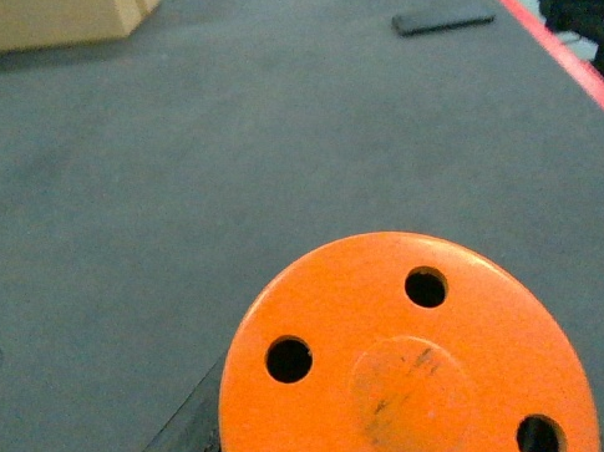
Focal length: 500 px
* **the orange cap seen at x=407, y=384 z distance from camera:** 6.3 cm
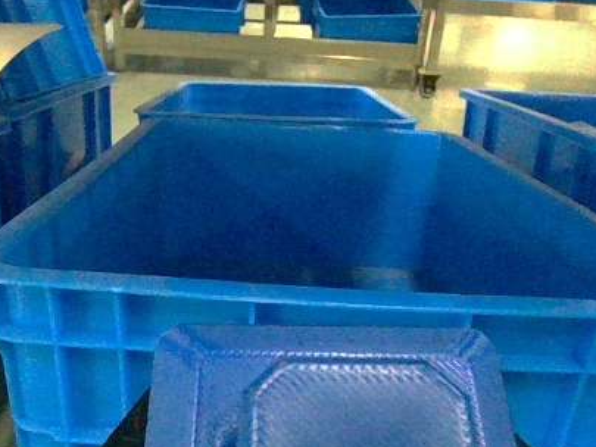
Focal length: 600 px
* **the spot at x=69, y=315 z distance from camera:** 22.1 cm
